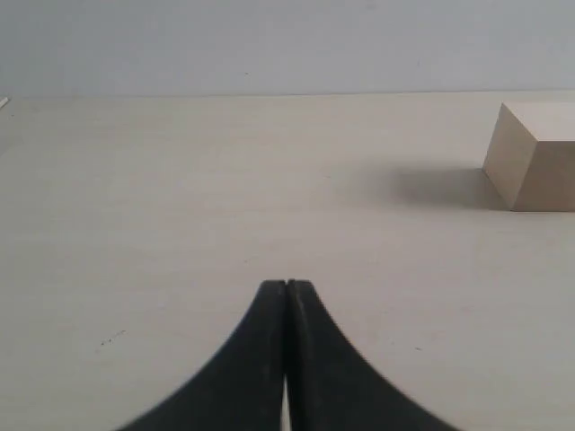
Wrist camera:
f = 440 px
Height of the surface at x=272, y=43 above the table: 7.5 centimetres.
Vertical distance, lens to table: 26.1 centimetres.
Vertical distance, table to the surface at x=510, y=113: 7.5 centimetres.
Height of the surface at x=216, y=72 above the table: 3.4 centimetres.
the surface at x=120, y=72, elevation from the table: 3.4 centimetres.
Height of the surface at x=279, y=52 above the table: 6.2 centimetres.
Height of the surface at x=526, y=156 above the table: 5.6 centimetres.
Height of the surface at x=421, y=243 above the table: 0.0 centimetres.
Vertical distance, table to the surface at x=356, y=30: 9.2 centimetres.
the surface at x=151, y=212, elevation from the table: 0.0 centimetres.
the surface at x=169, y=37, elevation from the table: 8.5 centimetres.
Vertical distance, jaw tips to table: 16.6 centimetres.
